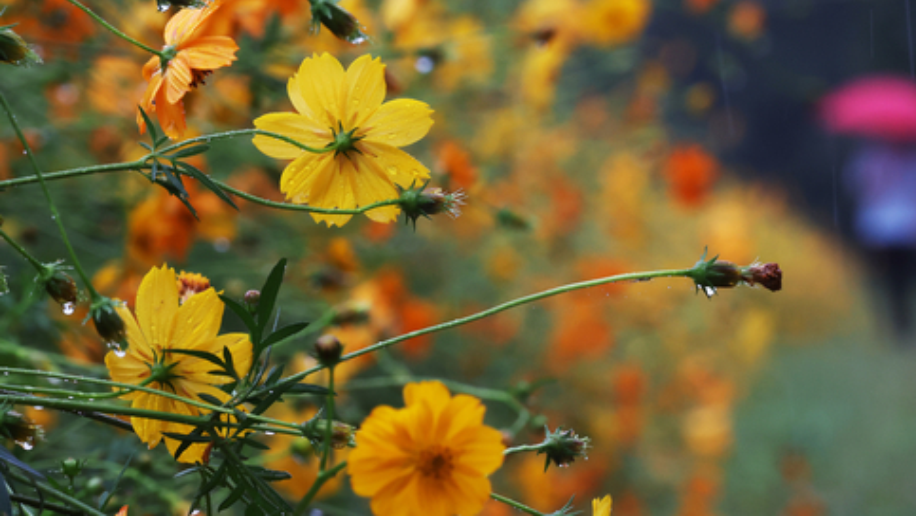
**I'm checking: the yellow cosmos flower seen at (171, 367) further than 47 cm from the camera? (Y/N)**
N

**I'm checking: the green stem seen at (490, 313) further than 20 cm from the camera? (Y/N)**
Y

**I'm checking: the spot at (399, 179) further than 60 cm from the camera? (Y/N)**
N

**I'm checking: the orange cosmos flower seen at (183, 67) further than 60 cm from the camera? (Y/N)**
N

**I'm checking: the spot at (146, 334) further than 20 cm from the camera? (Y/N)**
Y

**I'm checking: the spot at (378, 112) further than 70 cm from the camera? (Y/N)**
N

